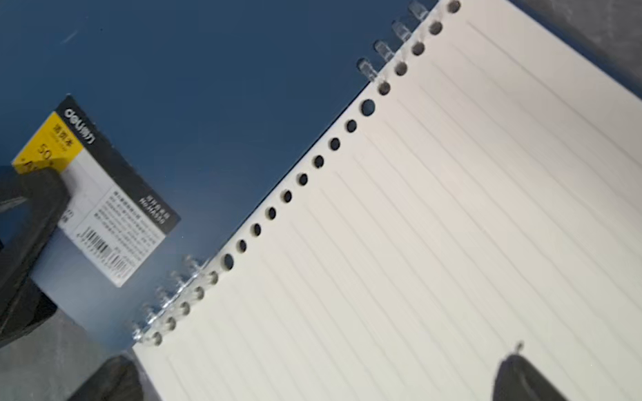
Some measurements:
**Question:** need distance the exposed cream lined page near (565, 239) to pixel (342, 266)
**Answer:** 84 mm.

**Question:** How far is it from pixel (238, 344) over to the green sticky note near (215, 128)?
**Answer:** I'd need a view that shows the green sticky note, and this one doesn't.

